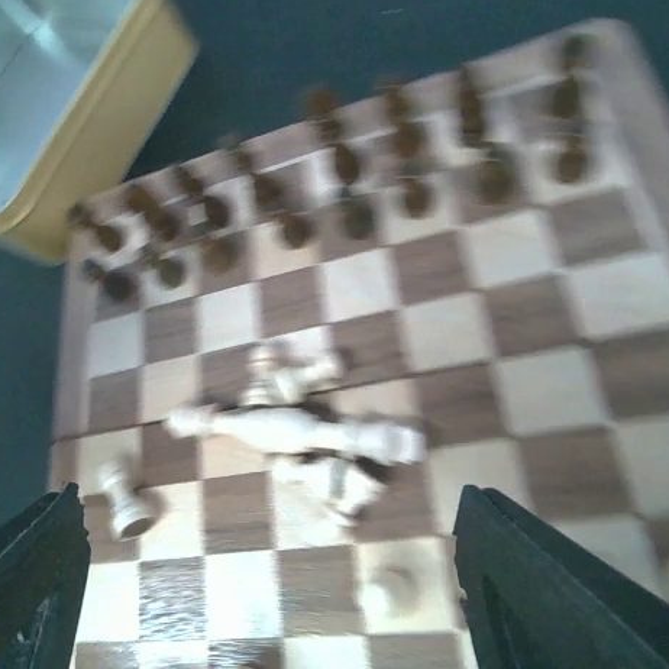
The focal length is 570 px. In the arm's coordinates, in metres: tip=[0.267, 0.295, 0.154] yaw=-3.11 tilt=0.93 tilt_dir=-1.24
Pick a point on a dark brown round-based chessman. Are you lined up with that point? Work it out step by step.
Dark brown round-based chessman: at (416, 190)
Where the gripper would land if it went straight down: (397, 548)
Error right in the picture ≈ 0.024 m
Error up in the picture ≈ 0.133 m
Picture right, in the arm's axes = (cos(yaw), sin(yaw)) = (cos(-3.11), sin(-3.11)) = (-1.000, -0.032)
Picture up, in the arm's axes = (-sin(yaw), cos(yaw)) = (0.032, -1.000)
Move = error right × picture right + error up × picture up = 0.024 × (-1.000, -0.032) + 0.133 × (0.032, -1.000) = (-0.020, -0.134) m
New position = tip + move = (0.267, 0.295) + (-0.020, -0.134) = (0.247, 0.161) m
Length of the move = √((-0.020)² + (-0.134)²) = 0.135 m
Lined up (within 0.02 m)? 0.135 ≥ 0.02, so no
